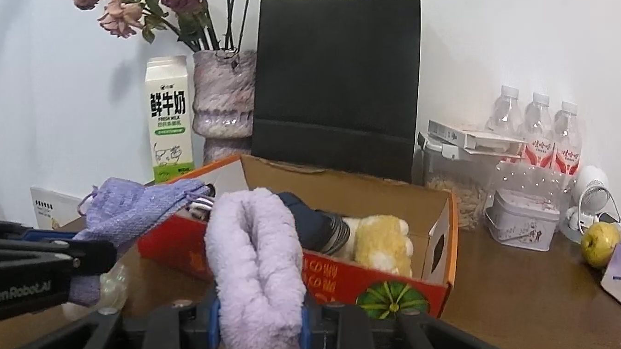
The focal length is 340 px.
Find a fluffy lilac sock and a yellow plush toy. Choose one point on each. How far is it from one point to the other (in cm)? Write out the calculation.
Fluffy lilac sock: at (257, 268), depth ≈ 12.8 cm
Yellow plush toy: at (382, 244), depth ≈ 29.8 cm
Gap in the image plane ≈ 11.3 cm
Depth gap = 29.8 - 12.8 = 17.0 cm
Straight-line distance = sqrt(gap in the image plane^2 + depth gap^2) = sqrt(11.3^2 + 17.0^2) = 20.4 cm
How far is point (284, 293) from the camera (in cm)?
11.4
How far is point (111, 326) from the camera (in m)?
0.08
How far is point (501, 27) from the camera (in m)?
0.40
